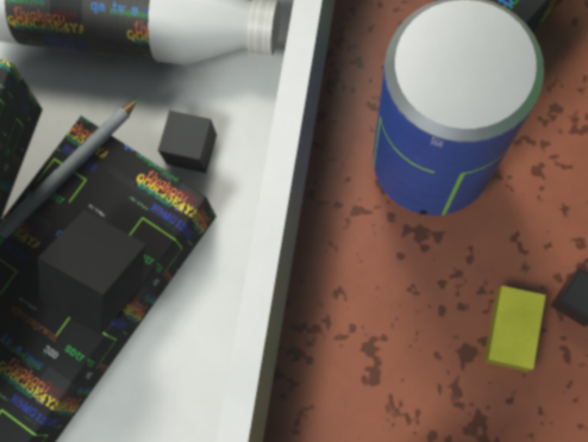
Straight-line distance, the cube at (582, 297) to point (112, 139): 25cm.
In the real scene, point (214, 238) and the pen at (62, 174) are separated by 9cm, point to point.
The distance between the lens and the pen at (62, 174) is 42cm.
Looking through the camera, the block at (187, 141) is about 44cm away.
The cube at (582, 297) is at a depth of 42cm.
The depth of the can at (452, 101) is 34cm.
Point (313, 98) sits 44cm from the camera.
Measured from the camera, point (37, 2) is 44cm away.
